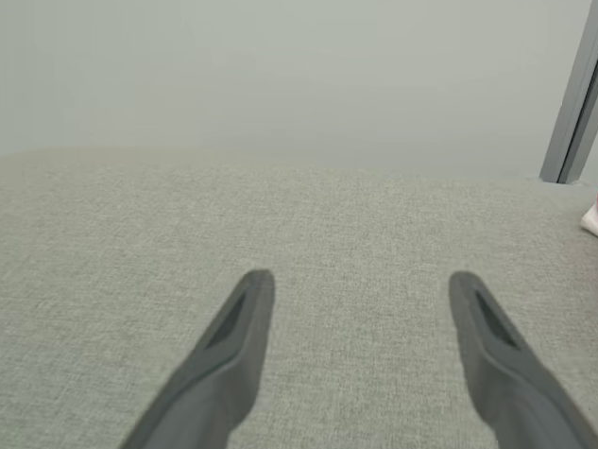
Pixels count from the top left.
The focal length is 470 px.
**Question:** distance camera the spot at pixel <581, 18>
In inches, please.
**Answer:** 21.8 in

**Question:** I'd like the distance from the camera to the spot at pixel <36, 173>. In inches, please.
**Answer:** 16.3 in

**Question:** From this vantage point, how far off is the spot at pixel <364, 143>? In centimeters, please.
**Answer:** 70.7 cm

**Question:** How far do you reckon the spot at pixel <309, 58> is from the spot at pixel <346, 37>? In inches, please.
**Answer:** 2.4 in

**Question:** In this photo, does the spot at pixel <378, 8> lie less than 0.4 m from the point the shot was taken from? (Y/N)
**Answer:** N

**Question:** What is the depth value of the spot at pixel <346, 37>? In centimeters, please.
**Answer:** 63.7 cm

